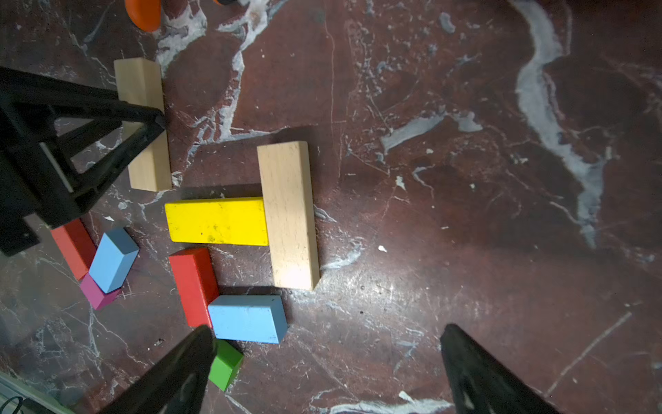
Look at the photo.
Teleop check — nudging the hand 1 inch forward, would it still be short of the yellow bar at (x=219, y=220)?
Yep

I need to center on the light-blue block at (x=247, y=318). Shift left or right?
left

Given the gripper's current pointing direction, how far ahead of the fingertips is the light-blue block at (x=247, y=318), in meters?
0.058

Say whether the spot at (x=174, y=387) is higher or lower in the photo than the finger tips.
Lower

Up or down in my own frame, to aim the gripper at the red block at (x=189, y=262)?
down

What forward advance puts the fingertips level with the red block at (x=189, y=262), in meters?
0.082

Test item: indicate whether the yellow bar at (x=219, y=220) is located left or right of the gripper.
left

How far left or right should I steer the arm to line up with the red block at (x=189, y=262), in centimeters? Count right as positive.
-10.9

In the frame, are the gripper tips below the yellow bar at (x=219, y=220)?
Yep

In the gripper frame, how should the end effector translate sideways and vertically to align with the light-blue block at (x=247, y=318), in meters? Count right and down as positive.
(-0.061, 0.063)

